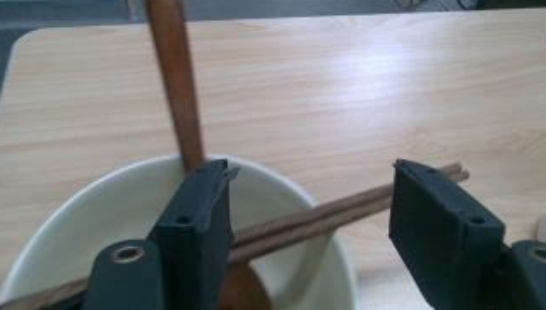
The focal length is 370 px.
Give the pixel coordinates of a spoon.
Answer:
[177,91]

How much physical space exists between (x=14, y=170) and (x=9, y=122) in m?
0.044

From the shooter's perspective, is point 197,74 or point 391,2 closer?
point 197,74

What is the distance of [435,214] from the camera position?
0.261ft

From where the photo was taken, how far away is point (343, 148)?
272 mm

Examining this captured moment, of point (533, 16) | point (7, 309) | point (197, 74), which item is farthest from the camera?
point (533, 16)

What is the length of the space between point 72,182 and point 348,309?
18.4cm

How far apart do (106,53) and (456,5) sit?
175.8 cm

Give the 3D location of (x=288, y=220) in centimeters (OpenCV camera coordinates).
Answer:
(0.6, 2.7, 15.1)

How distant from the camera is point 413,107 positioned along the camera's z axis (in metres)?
0.312

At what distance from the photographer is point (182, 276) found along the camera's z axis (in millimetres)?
71

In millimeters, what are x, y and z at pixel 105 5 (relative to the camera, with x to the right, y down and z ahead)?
(-598, -530, 1336)

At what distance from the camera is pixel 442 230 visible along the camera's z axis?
0.076m

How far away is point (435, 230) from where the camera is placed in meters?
0.079

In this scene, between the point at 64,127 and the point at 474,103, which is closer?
the point at 64,127

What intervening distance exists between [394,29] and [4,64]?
1258mm

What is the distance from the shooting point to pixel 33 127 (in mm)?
253

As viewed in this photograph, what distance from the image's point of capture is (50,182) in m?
0.227
